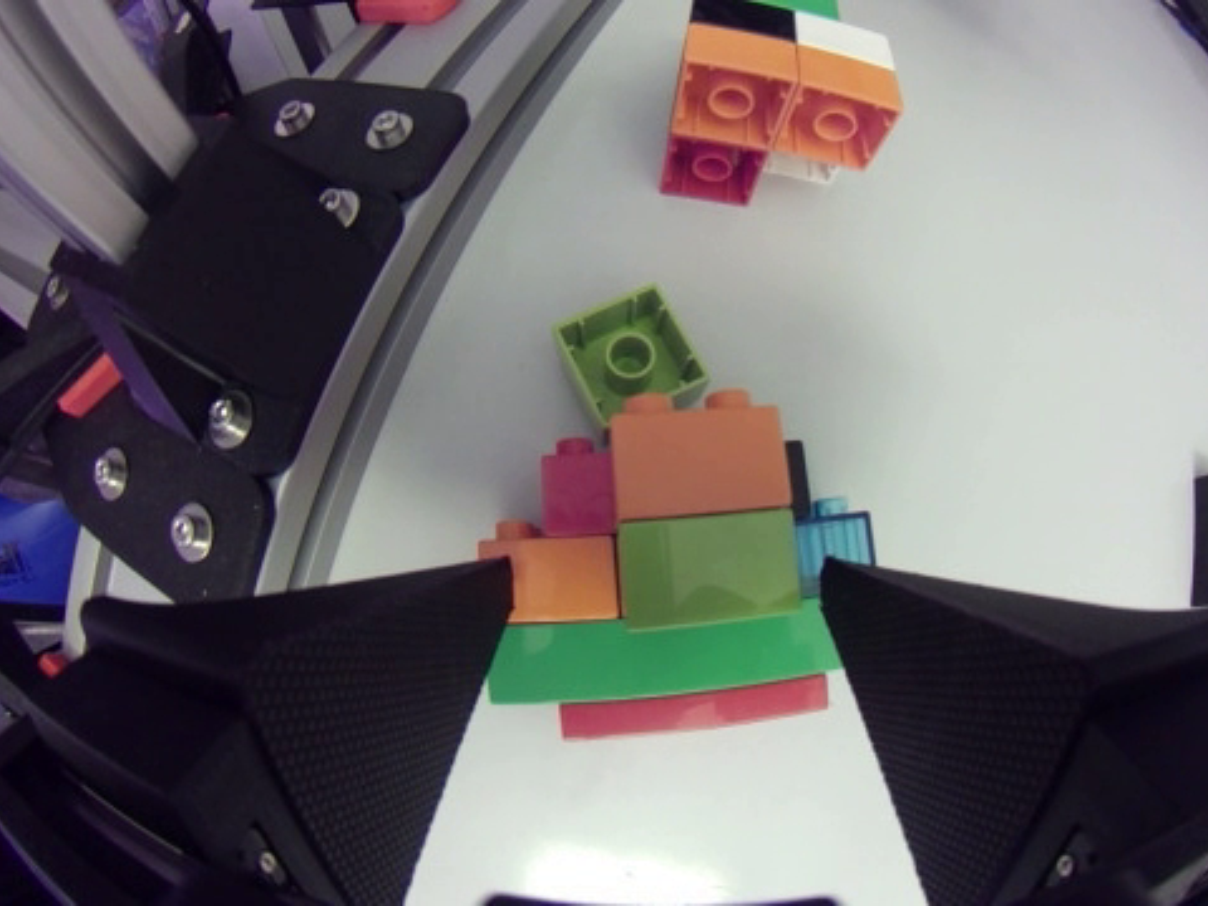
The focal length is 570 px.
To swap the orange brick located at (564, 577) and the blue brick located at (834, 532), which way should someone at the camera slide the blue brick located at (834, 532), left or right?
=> left
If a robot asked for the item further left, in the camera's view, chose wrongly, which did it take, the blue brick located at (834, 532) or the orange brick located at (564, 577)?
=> the blue brick
